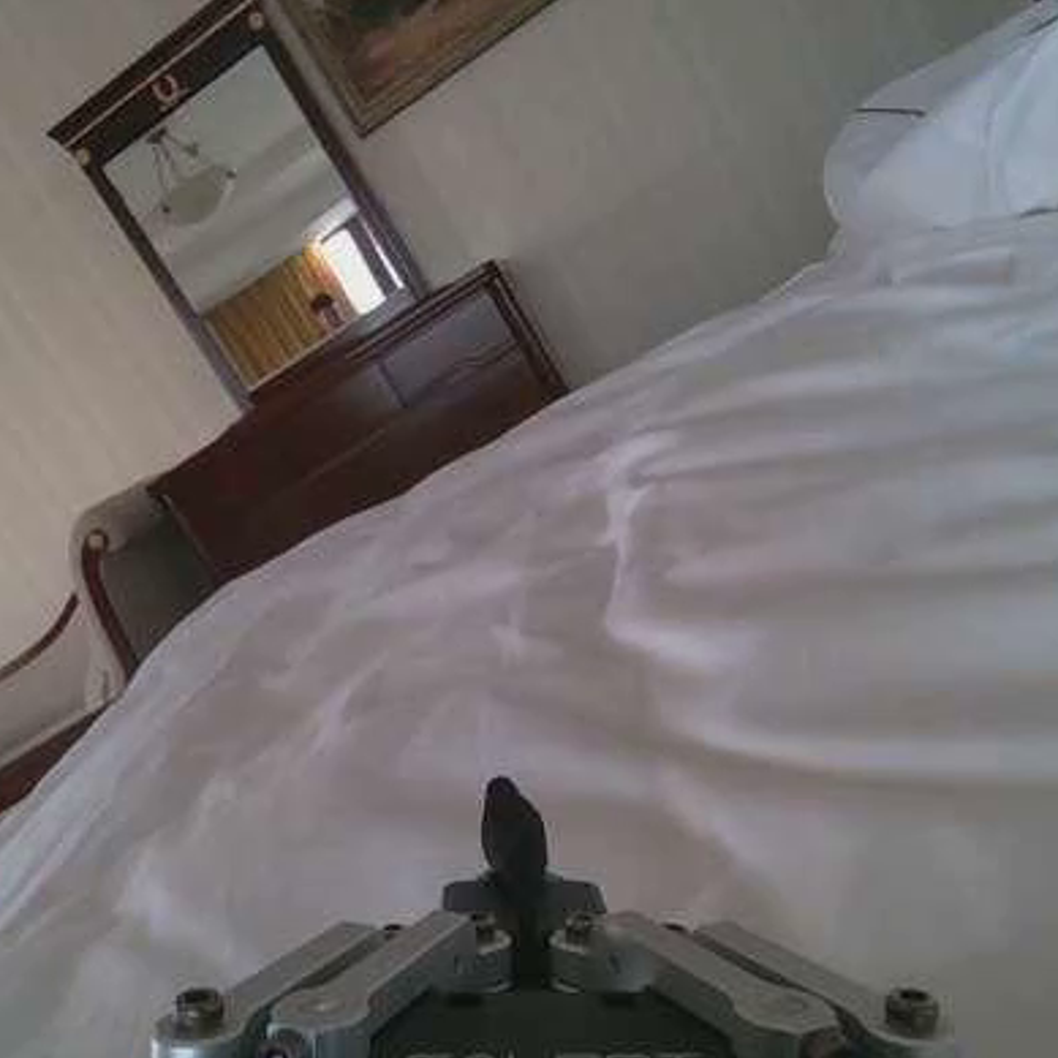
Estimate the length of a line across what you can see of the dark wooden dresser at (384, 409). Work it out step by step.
Real size ≈ 114.3 cm
Edge pixels: (180, 524), (531, 327)
Apparent size = √((531 − 180)² + (524 − 327)²) = 403 px
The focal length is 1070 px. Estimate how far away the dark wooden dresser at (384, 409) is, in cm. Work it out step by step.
Distance = focal length × real size ÷ apparent size = 1070 × 114.3 ÷ 403 = 303.5 cm
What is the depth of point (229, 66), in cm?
304.9
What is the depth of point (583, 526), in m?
0.668
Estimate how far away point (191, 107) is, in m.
3.093
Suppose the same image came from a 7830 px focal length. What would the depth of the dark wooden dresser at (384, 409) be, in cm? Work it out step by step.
Distance = focal length × real size ÷ apparent size = 7830 × 114.3 ÷ 403 = 2220.8 cm
